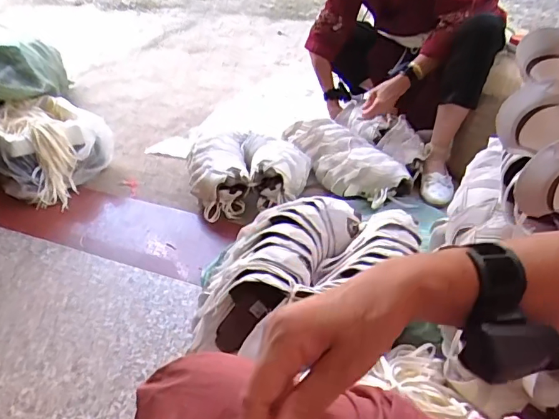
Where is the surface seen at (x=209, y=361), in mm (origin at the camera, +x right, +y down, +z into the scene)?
(-63, 138, 436)

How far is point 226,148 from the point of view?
4.690ft

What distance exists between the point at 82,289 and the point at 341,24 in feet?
4.318

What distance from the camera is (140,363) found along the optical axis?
978mm

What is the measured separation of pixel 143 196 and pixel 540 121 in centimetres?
117.5

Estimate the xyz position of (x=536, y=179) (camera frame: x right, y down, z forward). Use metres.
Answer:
(0.305, -0.035, 0.561)

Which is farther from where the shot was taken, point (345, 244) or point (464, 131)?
point (464, 131)

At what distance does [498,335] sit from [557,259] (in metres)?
0.082

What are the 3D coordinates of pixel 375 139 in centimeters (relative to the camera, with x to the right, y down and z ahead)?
(32.4, -23.3, 160.3)

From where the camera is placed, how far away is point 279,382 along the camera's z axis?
27.1 cm

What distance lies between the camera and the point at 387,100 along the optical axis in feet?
5.050

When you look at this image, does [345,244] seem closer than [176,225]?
Yes

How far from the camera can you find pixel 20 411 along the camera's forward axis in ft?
3.025

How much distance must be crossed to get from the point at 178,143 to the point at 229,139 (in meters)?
0.355

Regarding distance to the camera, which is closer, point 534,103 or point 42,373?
point 534,103

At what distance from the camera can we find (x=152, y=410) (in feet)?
1.375

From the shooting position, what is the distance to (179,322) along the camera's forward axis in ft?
3.423

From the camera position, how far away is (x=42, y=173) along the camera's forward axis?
1.437 m

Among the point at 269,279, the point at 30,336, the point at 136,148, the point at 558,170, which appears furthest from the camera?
the point at 136,148

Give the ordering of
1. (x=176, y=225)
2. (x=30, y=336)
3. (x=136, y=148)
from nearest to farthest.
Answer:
(x=30, y=336) → (x=176, y=225) → (x=136, y=148)

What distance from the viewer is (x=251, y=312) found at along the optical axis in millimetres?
966

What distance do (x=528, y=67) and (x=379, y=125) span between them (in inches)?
40.93
